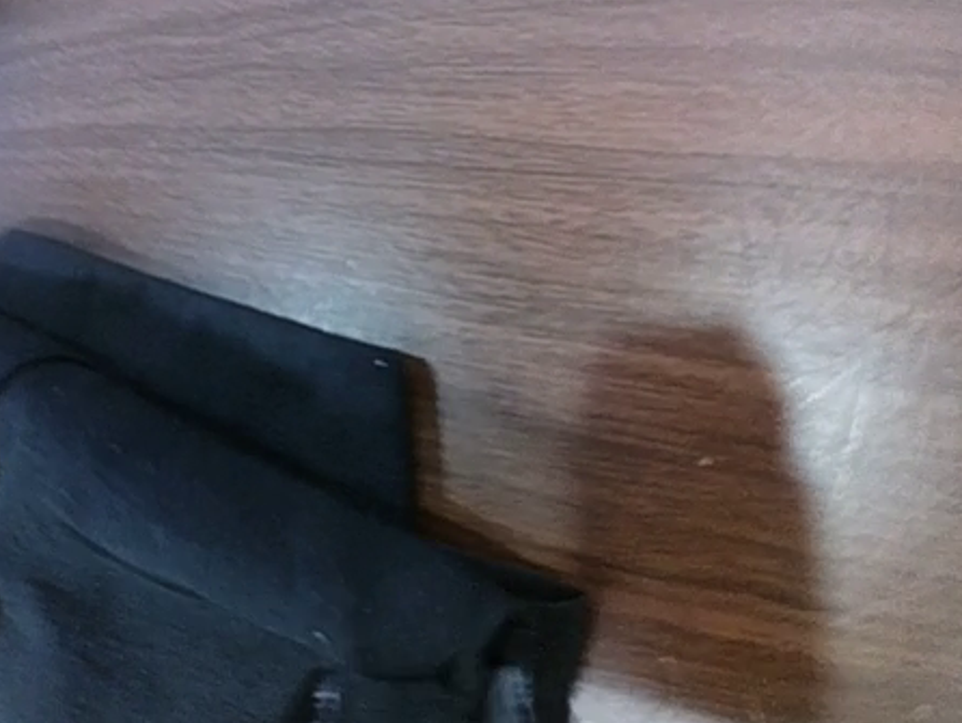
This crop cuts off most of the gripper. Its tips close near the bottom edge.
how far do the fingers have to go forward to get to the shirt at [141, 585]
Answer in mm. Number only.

34

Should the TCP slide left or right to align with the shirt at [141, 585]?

left

